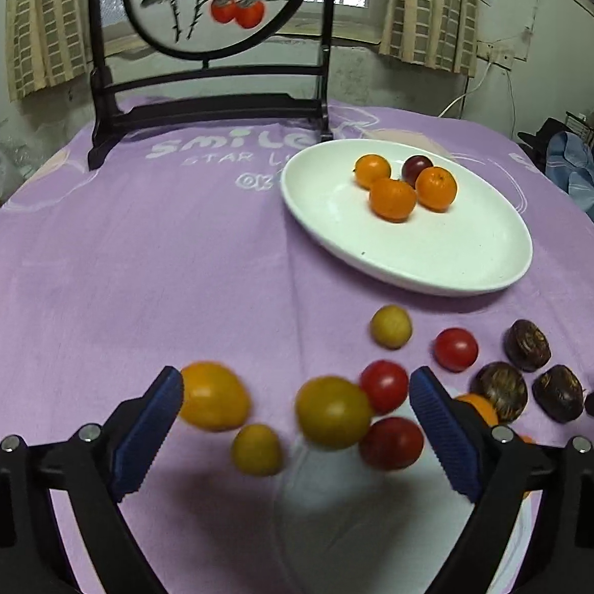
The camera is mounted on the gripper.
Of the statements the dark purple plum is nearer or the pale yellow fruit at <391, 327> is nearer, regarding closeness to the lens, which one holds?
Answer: the pale yellow fruit is nearer
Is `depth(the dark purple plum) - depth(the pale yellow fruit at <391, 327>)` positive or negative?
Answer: positive
